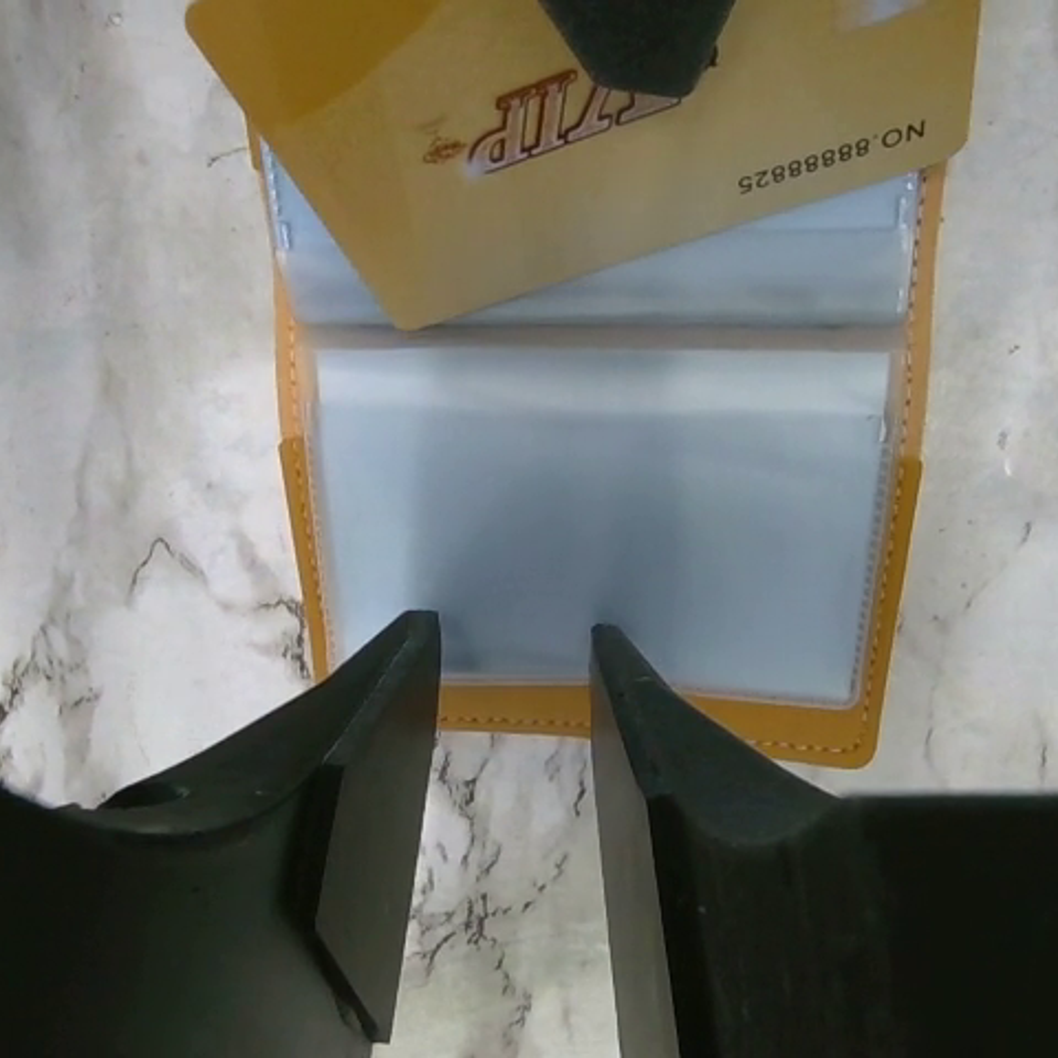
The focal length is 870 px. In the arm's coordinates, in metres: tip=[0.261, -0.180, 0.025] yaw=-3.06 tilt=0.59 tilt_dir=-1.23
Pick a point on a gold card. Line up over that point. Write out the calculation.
Gold card: at (441, 131)
Spot straight below the gripper: (512, 636)
Offset right in the picture ≈ -0.002 m
Offset up in the picture ≈ 0.078 m
Picture right, in the arm's axes = (cos(yaw), sin(yaw)) = (cos(-3.06), sin(-3.06)) = (-0.997, -0.082)
Picture up, in the arm's axes = (-sin(yaw), cos(yaw)) = (0.082, -0.997)
Move = offset right × picture right + offset up × picture up = -0.002 × (-0.997, -0.082) + 0.078 × (0.082, -0.997) = (0.008, -0.078) m
Target = tip + move = (0.261, -0.180) + (0.008, -0.078) = (0.269, -0.258) m
Length of the move = √(0.008² + (-0.078)²) = 0.078 m
Lined up already (within 0.02 m)? 0.078 ≥ 0.02, so no
